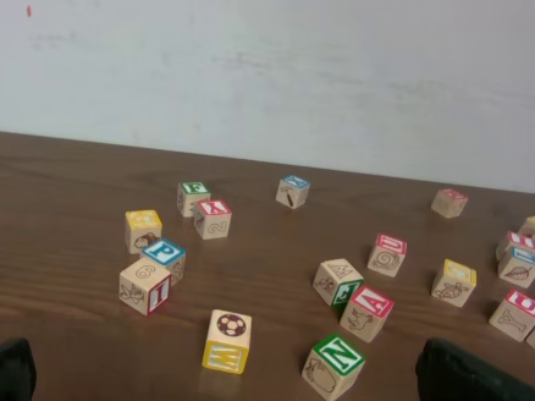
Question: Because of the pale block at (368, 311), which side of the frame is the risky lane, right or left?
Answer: right

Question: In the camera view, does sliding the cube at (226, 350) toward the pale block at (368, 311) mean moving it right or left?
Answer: right

